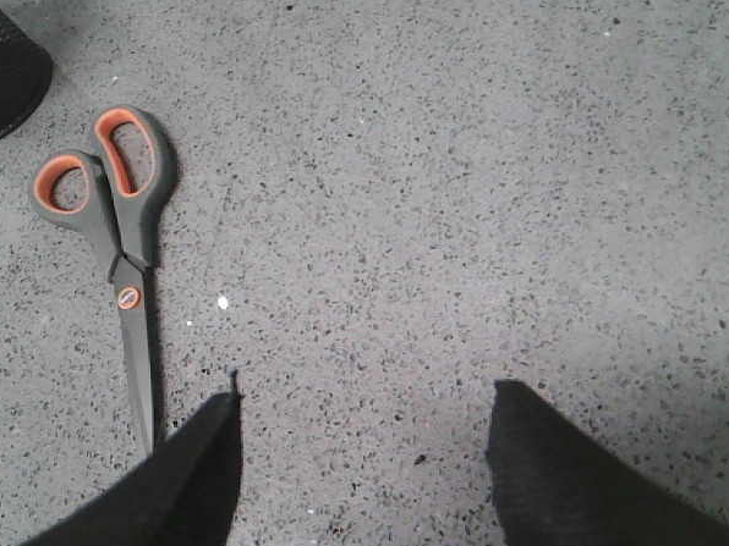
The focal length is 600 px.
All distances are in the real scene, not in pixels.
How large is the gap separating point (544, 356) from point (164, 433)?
6.29 inches

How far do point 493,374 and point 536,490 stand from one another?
5.50 inches

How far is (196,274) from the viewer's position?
28.5cm

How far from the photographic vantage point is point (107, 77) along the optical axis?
36.0 centimetres

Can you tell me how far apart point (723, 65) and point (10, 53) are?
0.374 meters

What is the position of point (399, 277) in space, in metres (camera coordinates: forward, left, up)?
(0.256, -0.015, -0.002)

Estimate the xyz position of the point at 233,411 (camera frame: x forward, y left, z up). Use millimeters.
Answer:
(105, 23, -24)

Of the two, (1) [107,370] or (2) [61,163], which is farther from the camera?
(2) [61,163]

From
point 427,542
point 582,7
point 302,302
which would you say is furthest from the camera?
point 582,7

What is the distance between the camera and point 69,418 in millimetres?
271

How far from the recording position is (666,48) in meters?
0.268

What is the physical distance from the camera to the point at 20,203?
1.102 ft

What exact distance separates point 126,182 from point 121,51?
0.105 m

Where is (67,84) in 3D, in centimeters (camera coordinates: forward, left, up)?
(36.7, 18.0, 11.4)

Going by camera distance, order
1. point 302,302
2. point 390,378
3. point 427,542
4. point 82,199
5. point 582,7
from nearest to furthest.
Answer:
point 427,542, point 390,378, point 302,302, point 582,7, point 82,199

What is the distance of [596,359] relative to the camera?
22.2 centimetres

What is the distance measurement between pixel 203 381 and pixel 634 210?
0.633 feet

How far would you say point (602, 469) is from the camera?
0.082 m

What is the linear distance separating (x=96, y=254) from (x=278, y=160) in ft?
0.328

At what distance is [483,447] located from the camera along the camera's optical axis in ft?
0.721

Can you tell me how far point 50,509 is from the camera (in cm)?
25.6

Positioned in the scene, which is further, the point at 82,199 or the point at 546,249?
the point at 82,199

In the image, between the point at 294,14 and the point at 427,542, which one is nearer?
the point at 427,542
